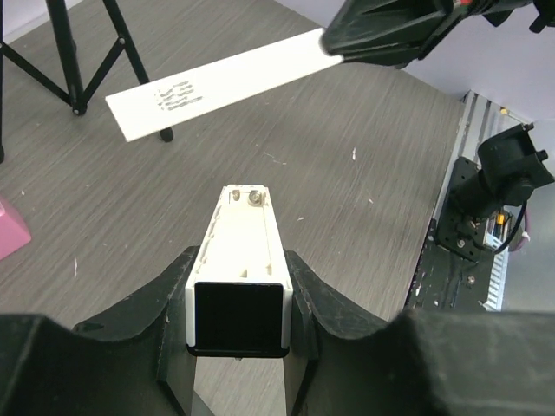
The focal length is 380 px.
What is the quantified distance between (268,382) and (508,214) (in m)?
0.488

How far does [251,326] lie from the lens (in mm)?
101

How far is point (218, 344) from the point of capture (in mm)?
101

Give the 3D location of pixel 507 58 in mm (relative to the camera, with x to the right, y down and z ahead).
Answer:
(429, -280, 736)

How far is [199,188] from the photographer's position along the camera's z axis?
515 millimetres

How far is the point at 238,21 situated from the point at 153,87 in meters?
0.605

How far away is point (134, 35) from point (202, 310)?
0.668 m

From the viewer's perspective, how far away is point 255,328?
3.97 inches

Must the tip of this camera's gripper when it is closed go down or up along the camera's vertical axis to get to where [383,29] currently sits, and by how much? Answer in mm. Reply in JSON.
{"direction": "up", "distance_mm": 138}

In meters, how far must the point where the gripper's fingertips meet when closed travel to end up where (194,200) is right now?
0.370

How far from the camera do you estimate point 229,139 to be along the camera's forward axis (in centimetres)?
57.5

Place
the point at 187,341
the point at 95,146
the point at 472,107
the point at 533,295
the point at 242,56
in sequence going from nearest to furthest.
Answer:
the point at 187,341 < the point at 242,56 < the point at 95,146 < the point at 533,295 < the point at 472,107

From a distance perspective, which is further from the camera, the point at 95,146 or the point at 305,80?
the point at 305,80

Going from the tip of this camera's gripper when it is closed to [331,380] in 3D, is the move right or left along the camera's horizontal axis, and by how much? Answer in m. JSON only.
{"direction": "right", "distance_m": 0.025}

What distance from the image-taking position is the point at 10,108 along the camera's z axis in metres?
0.495

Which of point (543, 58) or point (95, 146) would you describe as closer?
point (95, 146)

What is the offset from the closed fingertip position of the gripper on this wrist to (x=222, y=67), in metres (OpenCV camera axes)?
(-0.016, -0.102, 0.071)

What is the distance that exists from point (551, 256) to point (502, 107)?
0.335m

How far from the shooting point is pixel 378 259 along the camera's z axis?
0.540 meters

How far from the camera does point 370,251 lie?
1.782ft

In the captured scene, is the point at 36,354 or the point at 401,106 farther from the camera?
the point at 401,106

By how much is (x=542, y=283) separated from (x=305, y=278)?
63.5 centimetres

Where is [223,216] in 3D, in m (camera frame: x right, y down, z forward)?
(-0.024, 0.004, 0.161)

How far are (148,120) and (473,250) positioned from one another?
539 millimetres

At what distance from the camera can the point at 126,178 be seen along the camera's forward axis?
0.491m

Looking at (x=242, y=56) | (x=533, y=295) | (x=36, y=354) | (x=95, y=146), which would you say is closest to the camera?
(x=36, y=354)

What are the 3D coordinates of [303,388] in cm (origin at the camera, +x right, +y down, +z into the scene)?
(0.6, 4.2, 8.7)
